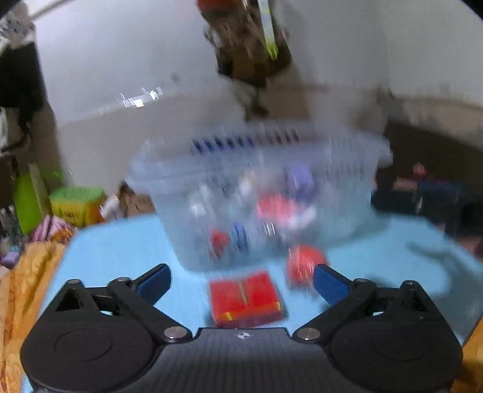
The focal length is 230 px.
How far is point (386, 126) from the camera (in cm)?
104.2
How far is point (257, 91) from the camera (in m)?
0.88
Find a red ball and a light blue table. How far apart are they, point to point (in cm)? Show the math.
Red ball: pixel (305, 267), depth ≈ 19.5 cm
Light blue table: pixel (121, 251), depth ≈ 27.8 cm
Difference across the image ≈ 22.5 cm
Depth difference = 27.8 - 19.5 = 8.3 cm
Distance = √(difference across the image² + depth difference²) = √(22.5² + 8.3²) = 24.0 cm
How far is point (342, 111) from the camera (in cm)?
100.4
